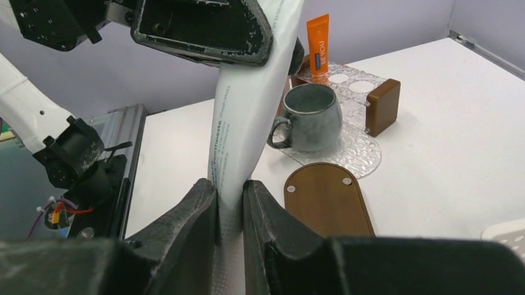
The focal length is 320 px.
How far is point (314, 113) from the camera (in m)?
0.46
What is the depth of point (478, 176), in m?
0.42
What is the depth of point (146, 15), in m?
0.16
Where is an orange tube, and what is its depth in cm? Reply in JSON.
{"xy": [317, 44], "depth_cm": 54.3}
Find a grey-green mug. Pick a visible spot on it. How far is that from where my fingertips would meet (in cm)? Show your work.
Where the fingertips would meet: at (229, 188), depth: about 14.9 cm
Grey-green mug: at (308, 118), depth: about 46.0 cm
Forward = object depth - fingertip depth = 46.0 - 14.9 = 31.1 cm
Right of the fingertips: about 10.9 cm
Down from the fingertips: about -6.4 cm
Straight-line distance = sqrt(forward^2 + right^2 + down^2) = sqrt(31.1^2 + 10.9^2 + (-6.4)^2) = 33.6 cm
